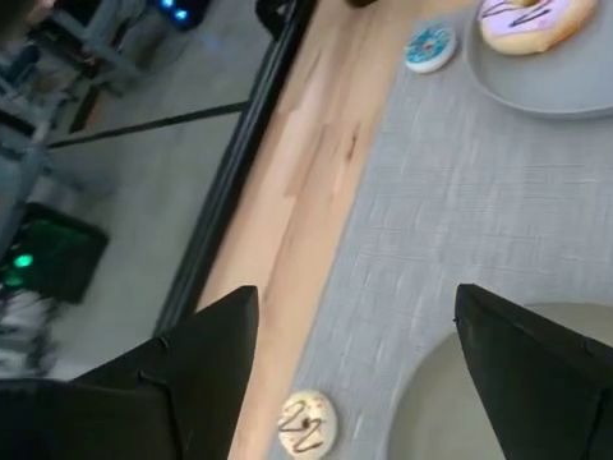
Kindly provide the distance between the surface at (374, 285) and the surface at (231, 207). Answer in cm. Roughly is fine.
Approx. 23 centimetres
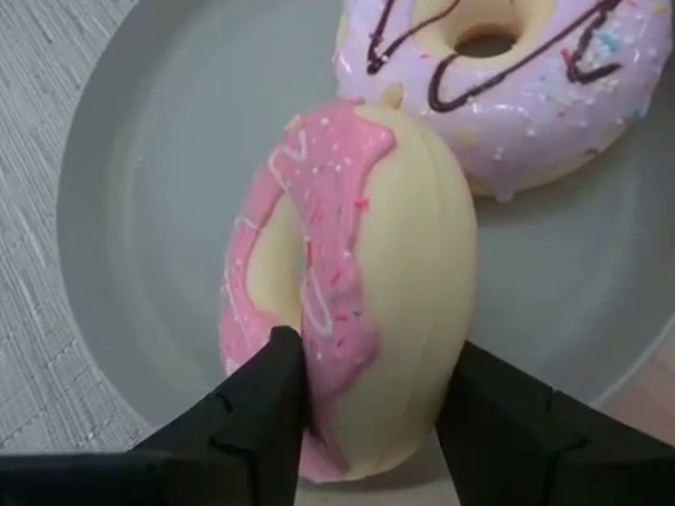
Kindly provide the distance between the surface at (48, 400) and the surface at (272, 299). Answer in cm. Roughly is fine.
Approx. 12 centimetres
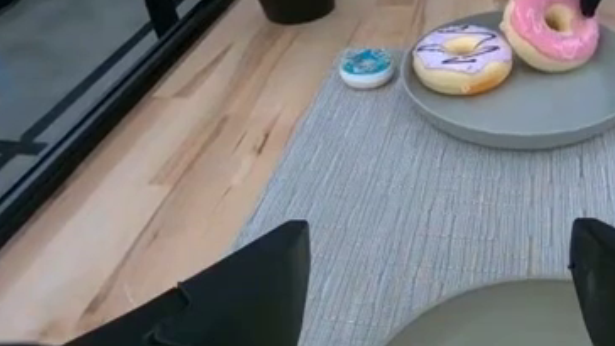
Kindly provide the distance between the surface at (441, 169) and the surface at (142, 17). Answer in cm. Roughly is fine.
Approx. 281 centimetres
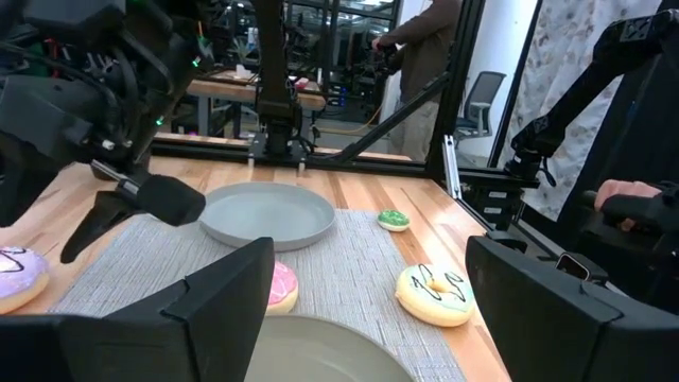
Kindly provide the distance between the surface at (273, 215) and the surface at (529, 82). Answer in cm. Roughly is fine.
Approx. 264 centimetres
